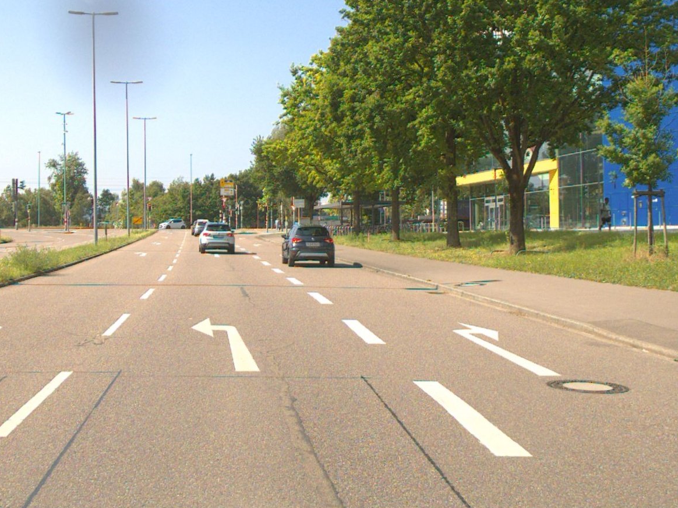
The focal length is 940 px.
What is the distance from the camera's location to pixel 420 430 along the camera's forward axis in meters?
6.93

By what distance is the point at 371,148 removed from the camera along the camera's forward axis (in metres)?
46.8

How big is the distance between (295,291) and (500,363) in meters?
10.7

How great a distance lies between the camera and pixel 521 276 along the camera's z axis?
24121 millimetres

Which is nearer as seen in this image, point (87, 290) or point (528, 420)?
point (528, 420)

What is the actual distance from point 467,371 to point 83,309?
26.7 feet

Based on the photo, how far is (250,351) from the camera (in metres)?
11.0

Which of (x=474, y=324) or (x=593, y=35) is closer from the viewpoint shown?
(x=474, y=324)

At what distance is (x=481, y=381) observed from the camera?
9.30 metres

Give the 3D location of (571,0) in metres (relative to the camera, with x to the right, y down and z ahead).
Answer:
(7.66, -8.01, 31.42)

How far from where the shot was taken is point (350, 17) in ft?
113

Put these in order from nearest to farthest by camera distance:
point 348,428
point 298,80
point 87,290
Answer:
point 348,428, point 87,290, point 298,80

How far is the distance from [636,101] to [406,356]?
18.0 metres

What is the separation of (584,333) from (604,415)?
6269mm

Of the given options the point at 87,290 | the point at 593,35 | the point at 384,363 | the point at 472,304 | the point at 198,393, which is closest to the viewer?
the point at 198,393

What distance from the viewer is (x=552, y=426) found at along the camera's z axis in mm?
7243

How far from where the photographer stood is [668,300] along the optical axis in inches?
653

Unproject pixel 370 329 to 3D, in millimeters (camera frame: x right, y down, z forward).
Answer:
(440, 1032, 13569)

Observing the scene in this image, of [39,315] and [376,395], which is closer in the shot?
[376,395]

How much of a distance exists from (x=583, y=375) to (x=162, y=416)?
482 cm

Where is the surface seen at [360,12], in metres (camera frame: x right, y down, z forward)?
(0.85, -9.21, 37.39)

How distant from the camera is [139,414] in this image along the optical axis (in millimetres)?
7346

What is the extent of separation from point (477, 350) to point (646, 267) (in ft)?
39.3
